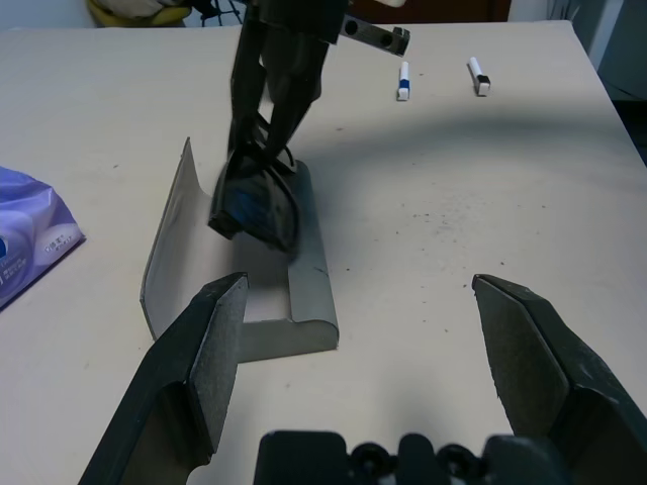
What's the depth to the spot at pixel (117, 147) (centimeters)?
Somewhere near 39.2 centimeters.

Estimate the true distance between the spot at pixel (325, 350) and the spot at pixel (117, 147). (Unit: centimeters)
Somewhere around 32.4 centimeters.

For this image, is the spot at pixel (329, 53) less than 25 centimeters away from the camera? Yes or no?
No

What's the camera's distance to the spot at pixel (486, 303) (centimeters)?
Roughly 11.2 centimeters from the viewpoint.

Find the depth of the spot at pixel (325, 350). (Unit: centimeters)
About 19.3 centimeters from the camera.

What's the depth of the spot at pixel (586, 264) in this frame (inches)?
Around 8.7 inches.

